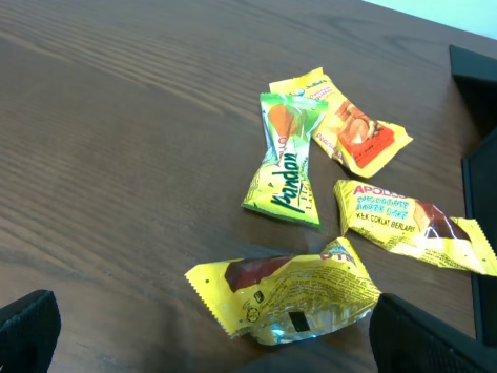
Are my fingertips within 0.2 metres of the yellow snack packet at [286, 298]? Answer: Yes.
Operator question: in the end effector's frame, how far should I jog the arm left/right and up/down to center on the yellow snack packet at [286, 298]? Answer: 0.040 metres to the right, then 0.060 metres down.
